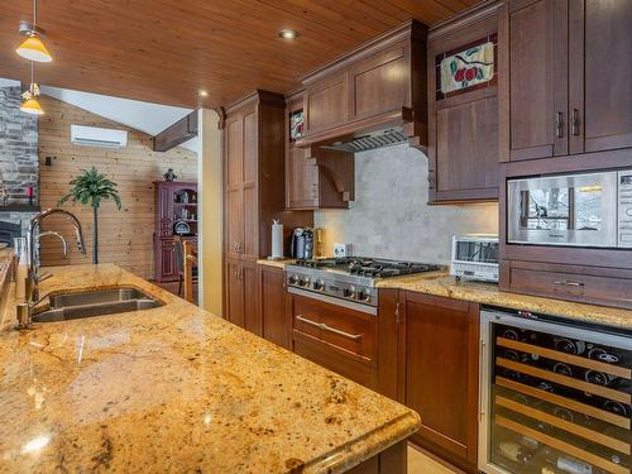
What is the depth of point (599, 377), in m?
1.545
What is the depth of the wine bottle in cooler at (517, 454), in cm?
182.7
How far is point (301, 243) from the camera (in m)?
3.787
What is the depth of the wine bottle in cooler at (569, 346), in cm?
162.3
